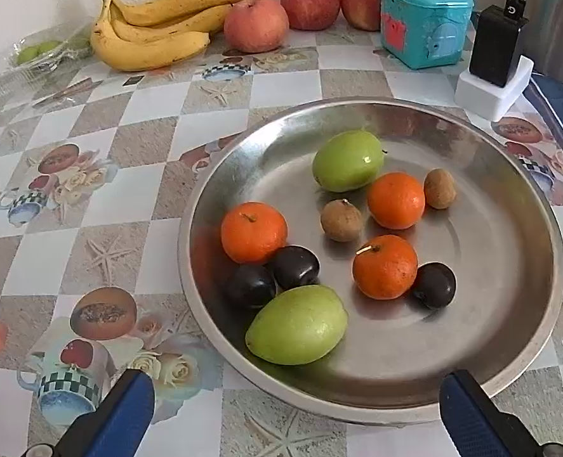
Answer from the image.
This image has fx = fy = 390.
what's the gap in depth from the spot at pixel (443, 456) to the spot at pixel (46, 260)
(in inches) Approximately 4.2in.
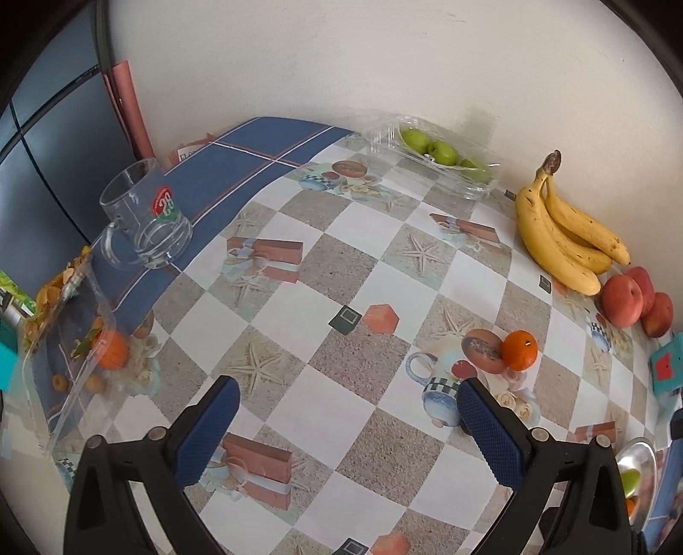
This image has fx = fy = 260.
what's the gap in depth from the spot at pixel (273, 397) to the spot at pixel (279, 287)
(in inches) Approximately 1.9in.
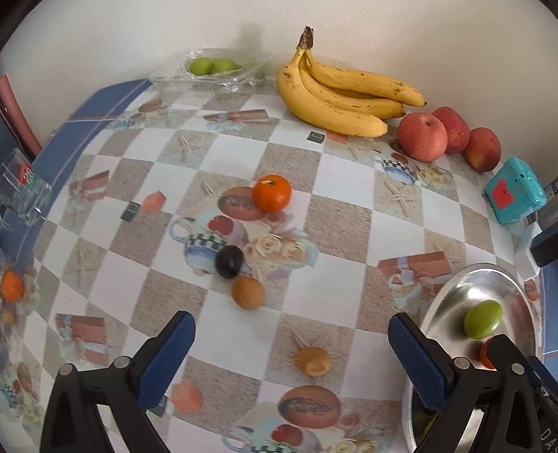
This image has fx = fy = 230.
what's the gap in depth from the spot at pixel (112, 321) to the spot at pixel (120, 208)
(in inches) Approximately 2.3in.
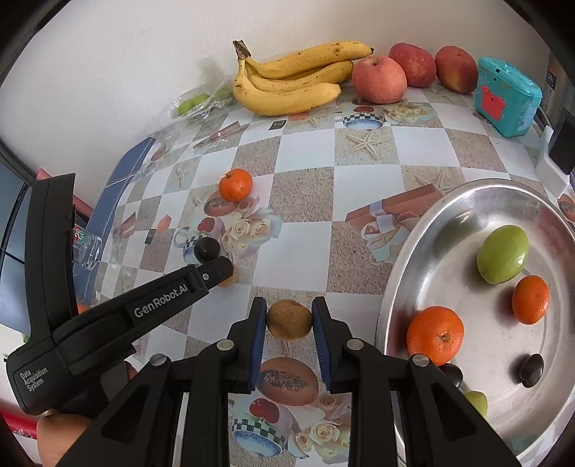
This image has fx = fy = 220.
what's the gap in depth from the spot at pixel (426, 155) to the spot at pixel (221, 63)
(in inches) Approximately 5.2in.
